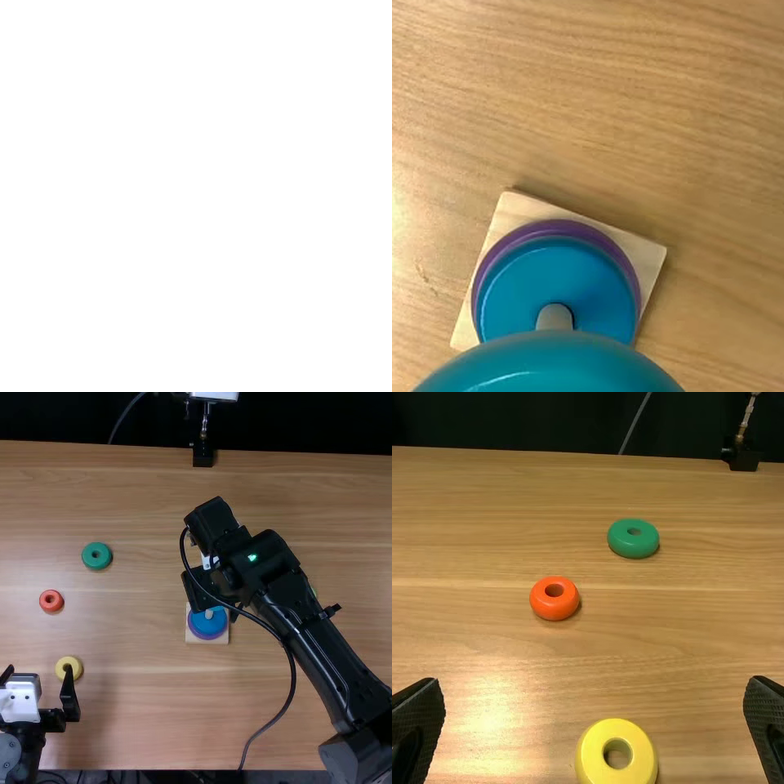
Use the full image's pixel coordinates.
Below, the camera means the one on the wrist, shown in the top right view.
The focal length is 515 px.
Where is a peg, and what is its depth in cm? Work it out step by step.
Location: (553, 318)
Endpoints: (538, 316), (572, 316)
Size in the image = 572 - 538 = 34 px
Physical size ≈ 1.3 cm
Depth = focal length · physical size / size in the image = 515 · 1.3 / 34 = 19.7 cm
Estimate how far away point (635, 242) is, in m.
0.243
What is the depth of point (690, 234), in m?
0.262
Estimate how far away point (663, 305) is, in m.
0.269
